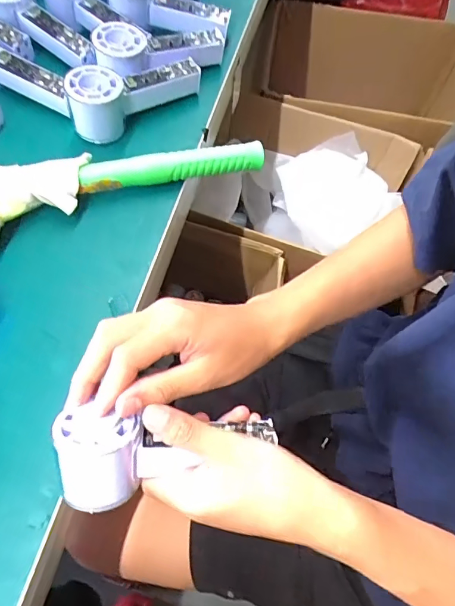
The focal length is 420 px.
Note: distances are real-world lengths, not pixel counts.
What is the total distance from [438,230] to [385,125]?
0.730 meters

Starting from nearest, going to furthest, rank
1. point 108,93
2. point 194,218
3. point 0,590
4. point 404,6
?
point 0,590 < point 108,93 < point 194,218 < point 404,6

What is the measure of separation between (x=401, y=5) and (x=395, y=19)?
4.7 centimetres

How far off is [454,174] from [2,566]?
1.444 feet

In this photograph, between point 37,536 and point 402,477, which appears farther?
point 402,477

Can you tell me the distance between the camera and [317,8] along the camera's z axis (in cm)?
116.9

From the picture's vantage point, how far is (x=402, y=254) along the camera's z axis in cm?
38.2

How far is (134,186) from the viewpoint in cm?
42.8

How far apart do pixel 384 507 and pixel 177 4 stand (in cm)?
57.4

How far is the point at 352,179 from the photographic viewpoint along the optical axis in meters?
0.959

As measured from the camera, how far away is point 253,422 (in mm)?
311

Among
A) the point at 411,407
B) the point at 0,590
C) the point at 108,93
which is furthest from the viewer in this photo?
the point at 108,93

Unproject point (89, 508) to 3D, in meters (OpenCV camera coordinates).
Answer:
(-0.093, 0.137, 0.280)

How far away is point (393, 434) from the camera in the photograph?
41.3 centimetres

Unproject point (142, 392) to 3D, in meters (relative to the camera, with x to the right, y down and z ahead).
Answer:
(-0.055, 0.058, 0.270)

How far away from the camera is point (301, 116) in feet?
3.240

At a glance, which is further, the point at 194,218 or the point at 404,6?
the point at 404,6

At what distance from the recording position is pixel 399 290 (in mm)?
385

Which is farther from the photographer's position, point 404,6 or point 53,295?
point 404,6

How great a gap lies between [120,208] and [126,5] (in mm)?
271

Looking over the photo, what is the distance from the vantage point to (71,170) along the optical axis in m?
0.412

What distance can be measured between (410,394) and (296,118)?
81.1 cm

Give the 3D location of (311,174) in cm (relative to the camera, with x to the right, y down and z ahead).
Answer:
(19.1, -29.2, 95.5)
